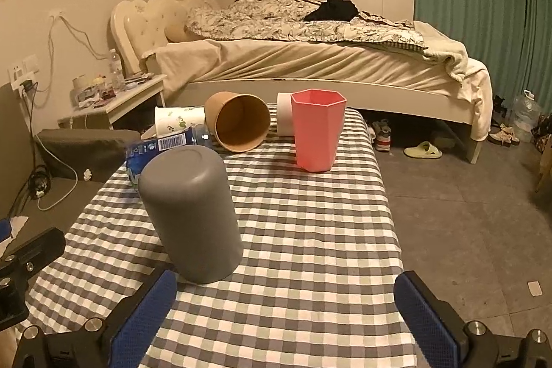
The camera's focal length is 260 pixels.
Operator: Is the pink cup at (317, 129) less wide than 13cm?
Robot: Yes.
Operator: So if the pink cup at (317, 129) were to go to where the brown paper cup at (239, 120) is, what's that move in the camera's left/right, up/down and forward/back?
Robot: 11.6cm to the left, then 5.0cm up, then 13.0cm forward.
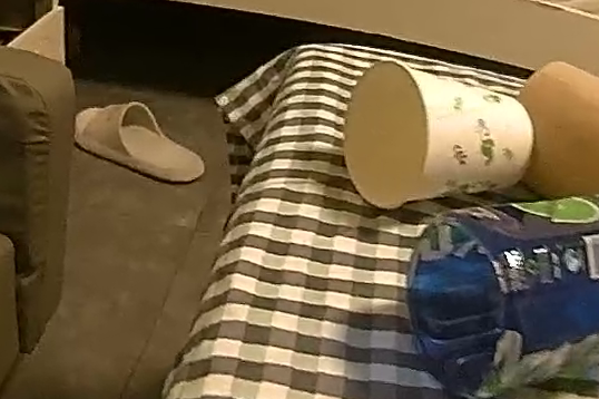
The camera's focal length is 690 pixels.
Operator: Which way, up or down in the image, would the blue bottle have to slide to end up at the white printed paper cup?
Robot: Up.
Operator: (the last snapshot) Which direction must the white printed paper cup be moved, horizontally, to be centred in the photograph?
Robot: Left.
